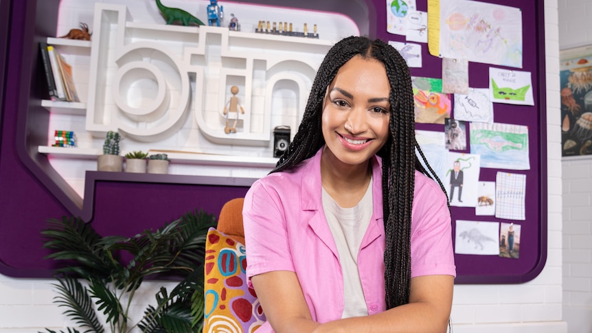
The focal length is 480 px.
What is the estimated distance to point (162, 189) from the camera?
2.57 m

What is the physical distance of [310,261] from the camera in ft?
4.19

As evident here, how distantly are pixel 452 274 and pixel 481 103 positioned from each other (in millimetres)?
2014

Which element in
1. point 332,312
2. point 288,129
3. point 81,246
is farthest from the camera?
point 288,129

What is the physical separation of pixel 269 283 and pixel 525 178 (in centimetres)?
236

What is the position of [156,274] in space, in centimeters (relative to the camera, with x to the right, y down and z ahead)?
(-72, 56, 250)

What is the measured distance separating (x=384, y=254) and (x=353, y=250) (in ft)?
0.33

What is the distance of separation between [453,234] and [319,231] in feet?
6.10

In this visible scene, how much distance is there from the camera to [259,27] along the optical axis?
2967 millimetres

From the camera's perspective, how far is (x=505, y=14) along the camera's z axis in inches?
122

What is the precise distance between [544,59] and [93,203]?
2.86 m

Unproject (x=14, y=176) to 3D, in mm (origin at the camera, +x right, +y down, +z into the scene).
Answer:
(-1442, 53, 2475)

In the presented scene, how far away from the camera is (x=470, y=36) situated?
3.02 metres

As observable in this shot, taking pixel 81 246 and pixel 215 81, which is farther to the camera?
pixel 215 81

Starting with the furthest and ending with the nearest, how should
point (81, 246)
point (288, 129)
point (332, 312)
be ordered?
1. point (288, 129)
2. point (81, 246)
3. point (332, 312)

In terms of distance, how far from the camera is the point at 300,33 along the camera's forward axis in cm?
295

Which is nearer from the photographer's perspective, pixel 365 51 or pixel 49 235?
pixel 365 51

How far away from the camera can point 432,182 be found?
1396mm

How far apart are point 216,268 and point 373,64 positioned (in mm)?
740

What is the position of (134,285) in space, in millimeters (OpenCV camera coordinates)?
(-763, 560, 2281)

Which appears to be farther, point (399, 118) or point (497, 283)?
point (497, 283)

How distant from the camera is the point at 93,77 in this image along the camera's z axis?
8.80 feet

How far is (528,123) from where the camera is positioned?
306cm
